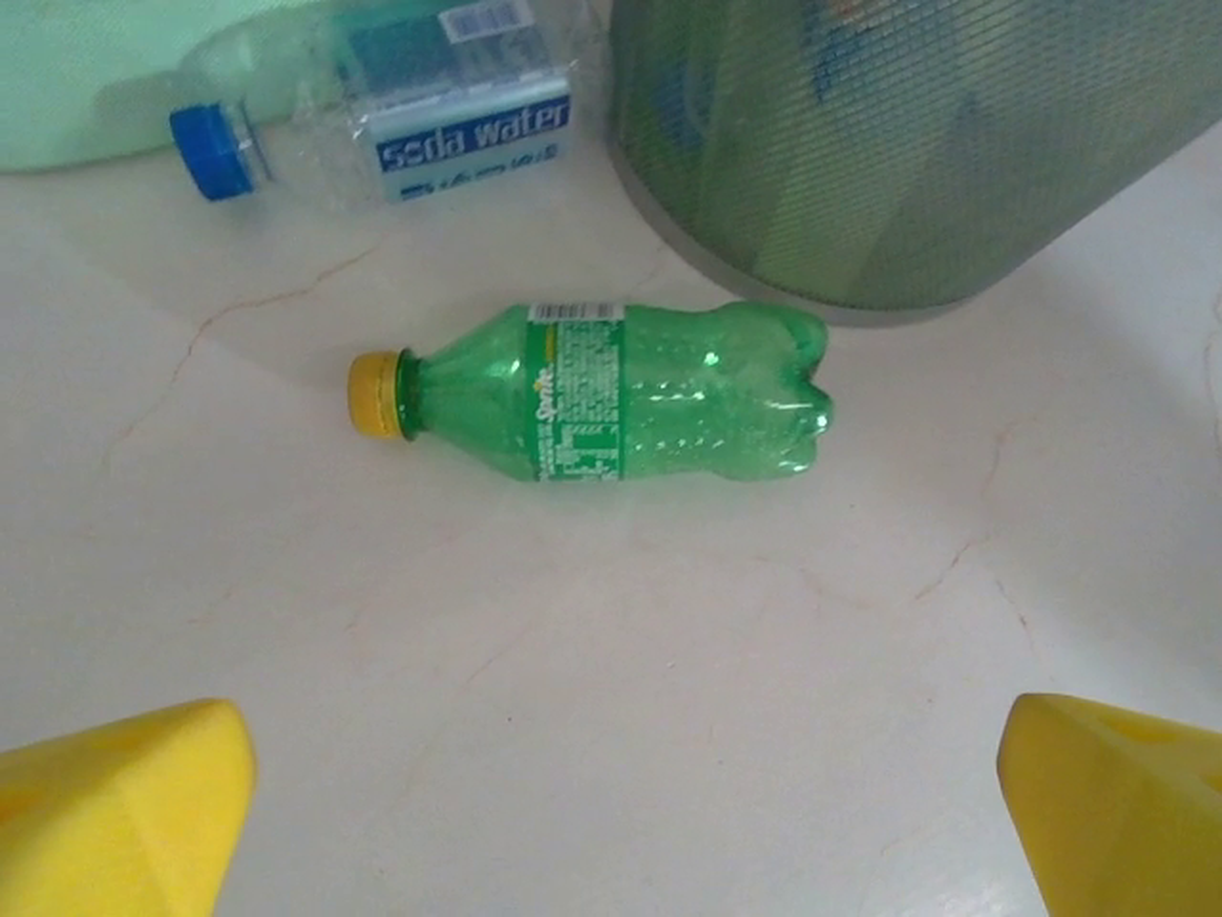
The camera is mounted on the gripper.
Q1. Say whether the bin at (898, 172) appears up or down from the smooth yellow cap at (379, 392) in the image.
A1. up

Q2. As the image shows it, is the green bottle at (650, 409) left or right of the bin at (898, 172)?
A2. left

Q3. Is the width of the green bottle at (650, 409) over 2.6 cm?
A3. Yes.

Q4. As the camera sees it, how much left or right, up or down, and forward or back does the smooth yellow cap at (379, 392) need to travel to get to the green bottle at (650, 409)? Report lengths in centimetres.
A4. right by 9.0, then down by 0.7, then back by 1.4

